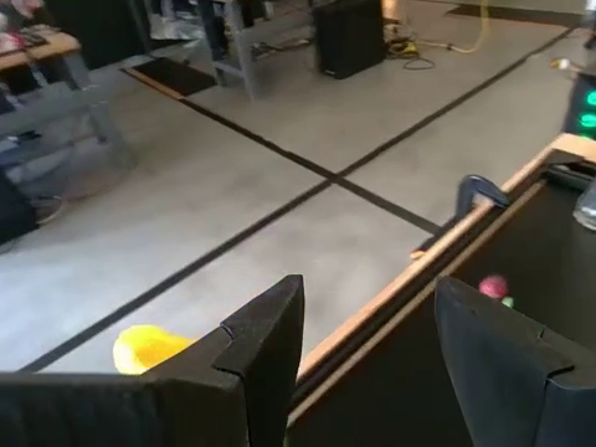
Need to know the nearer one: point (491, 284) or point (152, 306). Return JSON. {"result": "point (491, 284)"}
Compare point (316, 82) with point (117, 77): which one is closer to the camera? Return JSON. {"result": "point (316, 82)"}
Tell me which of point (467, 145) and point (245, 116) is more distant from the lens. Return JSON. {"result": "point (245, 116)"}
what depth is point (9, 328) at
Give it in feet. Return JSON. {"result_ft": 6.4}
From point (152, 306), how far is point (467, 145) (feet)? Return JSON. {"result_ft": 6.7}
distance from point (9, 328) to point (117, 77) (feet)? Return JSON. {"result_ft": 11.4}
